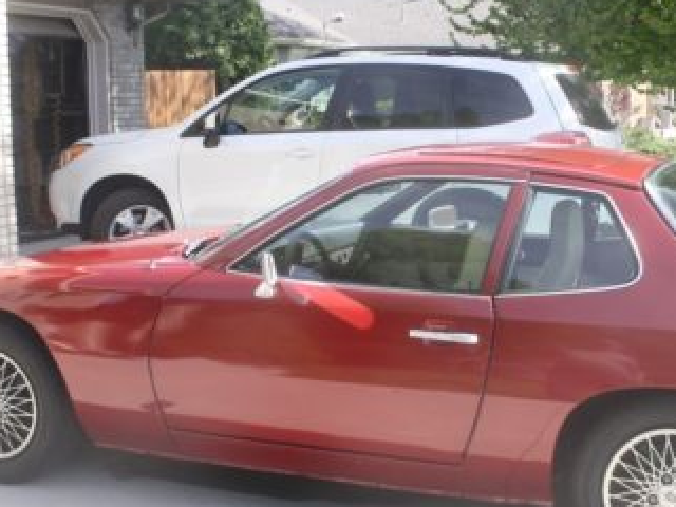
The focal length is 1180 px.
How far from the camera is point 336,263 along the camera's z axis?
4.59 meters

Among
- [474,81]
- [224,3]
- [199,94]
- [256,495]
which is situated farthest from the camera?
[224,3]

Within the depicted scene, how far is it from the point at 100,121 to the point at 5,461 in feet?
29.8

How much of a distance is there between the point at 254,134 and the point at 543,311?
19.2 ft

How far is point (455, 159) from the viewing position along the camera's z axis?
4.58m

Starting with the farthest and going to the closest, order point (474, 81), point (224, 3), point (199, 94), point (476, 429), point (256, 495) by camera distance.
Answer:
point (224, 3) > point (199, 94) > point (474, 81) > point (256, 495) > point (476, 429)

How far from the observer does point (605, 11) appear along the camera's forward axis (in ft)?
41.1

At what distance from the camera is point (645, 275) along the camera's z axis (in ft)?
13.4

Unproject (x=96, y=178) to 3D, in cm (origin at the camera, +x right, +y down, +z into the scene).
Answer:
(-201, -62, 1015)

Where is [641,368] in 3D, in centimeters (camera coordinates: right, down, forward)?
(104, 39, 397)

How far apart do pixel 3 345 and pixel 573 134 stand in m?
4.72

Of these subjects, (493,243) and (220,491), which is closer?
(493,243)

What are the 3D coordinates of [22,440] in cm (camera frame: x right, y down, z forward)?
(-132, 79, 509)

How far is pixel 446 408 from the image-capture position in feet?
14.0

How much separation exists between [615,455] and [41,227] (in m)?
10.2

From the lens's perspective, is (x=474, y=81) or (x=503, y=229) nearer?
(x=503, y=229)

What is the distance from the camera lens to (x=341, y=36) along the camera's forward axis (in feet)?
114

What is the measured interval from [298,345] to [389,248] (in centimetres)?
51

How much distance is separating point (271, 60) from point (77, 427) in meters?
19.9

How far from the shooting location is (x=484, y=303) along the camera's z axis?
13.9 feet

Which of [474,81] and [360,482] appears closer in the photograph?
[360,482]

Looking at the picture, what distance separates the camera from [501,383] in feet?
13.7

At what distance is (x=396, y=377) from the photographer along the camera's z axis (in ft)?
14.2
